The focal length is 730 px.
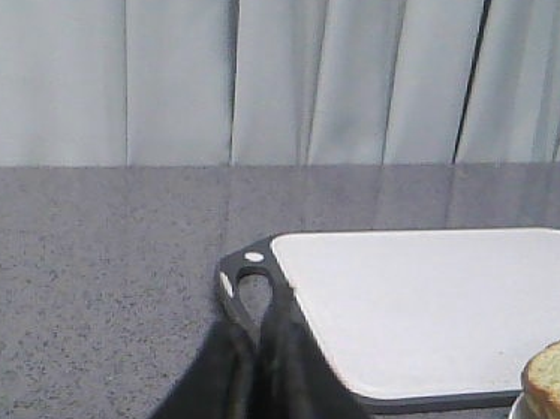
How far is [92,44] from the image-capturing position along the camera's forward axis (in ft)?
2.417

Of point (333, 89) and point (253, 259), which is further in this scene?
point (333, 89)

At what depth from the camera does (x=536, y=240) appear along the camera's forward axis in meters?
0.673

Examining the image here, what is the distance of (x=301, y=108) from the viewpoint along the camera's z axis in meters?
0.826

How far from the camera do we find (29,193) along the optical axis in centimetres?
70.4

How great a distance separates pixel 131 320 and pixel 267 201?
0.853 feet

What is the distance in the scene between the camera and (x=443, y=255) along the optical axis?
0.630 meters

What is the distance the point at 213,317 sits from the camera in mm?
515

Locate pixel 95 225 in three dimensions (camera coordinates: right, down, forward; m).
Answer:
(-0.164, 0.014, 0.646)

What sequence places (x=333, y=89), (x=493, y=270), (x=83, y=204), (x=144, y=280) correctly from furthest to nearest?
(x=333, y=89), (x=83, y=204), (x=493, y=270), (x=144, y=280)

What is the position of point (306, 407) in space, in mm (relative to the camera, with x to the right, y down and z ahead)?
(3, 25, 92)

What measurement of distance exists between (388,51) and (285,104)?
0.443 ft

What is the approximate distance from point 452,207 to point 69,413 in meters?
0.473

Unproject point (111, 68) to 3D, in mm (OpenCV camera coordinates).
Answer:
(-173, -145, 751)

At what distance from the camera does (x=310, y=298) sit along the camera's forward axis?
53.9 cm

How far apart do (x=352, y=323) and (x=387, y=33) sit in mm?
426

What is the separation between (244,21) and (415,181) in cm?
25.8

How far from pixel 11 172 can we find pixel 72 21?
0.166 metres

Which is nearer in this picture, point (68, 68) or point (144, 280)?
point (144, 280)

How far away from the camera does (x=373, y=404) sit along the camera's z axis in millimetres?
428

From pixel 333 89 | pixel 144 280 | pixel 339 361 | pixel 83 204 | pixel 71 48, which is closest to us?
pixel 339 361

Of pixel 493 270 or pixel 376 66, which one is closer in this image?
pixel 493 270

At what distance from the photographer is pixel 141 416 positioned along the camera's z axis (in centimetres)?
41.1
